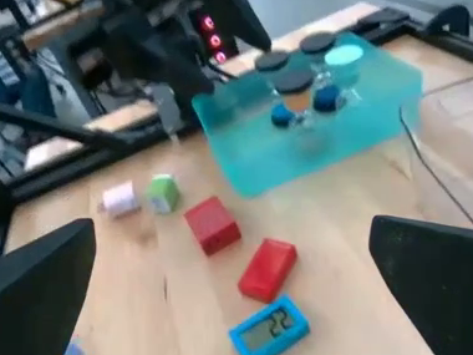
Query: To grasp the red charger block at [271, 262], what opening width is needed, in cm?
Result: 3.6 cm
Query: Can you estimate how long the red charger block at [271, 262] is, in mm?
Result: 64 mm
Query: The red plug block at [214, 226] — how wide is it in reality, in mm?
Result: 45 mm
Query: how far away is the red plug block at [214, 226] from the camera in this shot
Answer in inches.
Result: 17.5 in
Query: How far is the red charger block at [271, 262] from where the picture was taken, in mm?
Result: 395 mm
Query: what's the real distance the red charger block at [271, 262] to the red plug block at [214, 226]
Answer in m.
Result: 0.079 m
